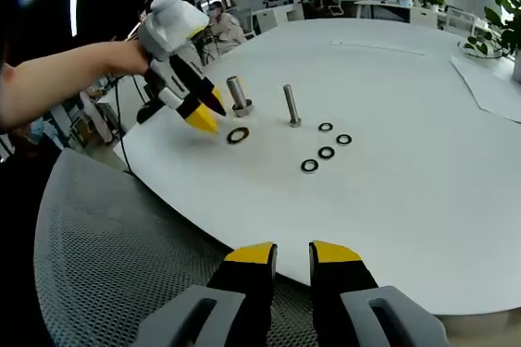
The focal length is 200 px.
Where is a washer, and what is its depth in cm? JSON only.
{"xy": [241, 130], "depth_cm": 29.7}
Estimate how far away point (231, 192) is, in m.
0.218
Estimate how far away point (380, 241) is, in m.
0.142
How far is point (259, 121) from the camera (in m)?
0.301
